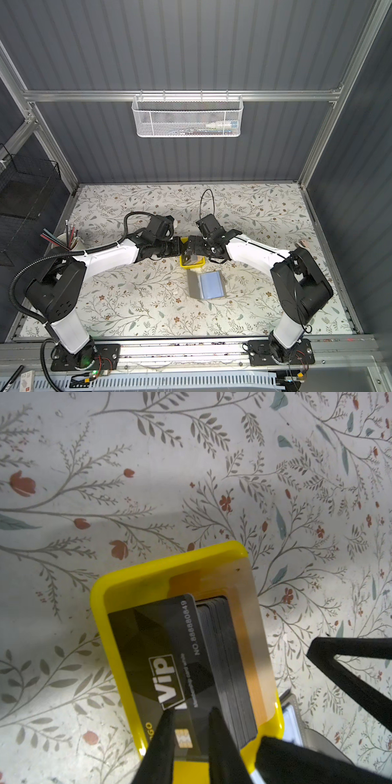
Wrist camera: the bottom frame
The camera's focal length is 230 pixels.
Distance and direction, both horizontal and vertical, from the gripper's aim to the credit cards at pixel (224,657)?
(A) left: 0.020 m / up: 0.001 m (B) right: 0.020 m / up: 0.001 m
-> (B)
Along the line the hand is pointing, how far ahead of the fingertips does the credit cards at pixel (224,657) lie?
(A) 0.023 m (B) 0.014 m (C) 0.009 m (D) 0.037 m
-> (D)
